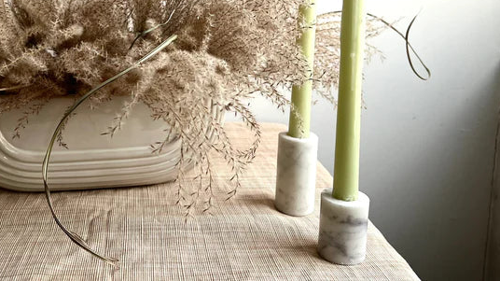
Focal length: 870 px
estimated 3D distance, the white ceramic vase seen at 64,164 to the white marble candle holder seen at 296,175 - 23.6 cm
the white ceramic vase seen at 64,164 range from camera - 89.3 cm
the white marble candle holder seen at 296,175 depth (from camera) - 87.0 cm
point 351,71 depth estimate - 78.0 cm
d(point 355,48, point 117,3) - 24.3 cm
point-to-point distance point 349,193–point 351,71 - 11.0 cm
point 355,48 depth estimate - 77.9 cm
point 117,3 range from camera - 86.9 cm
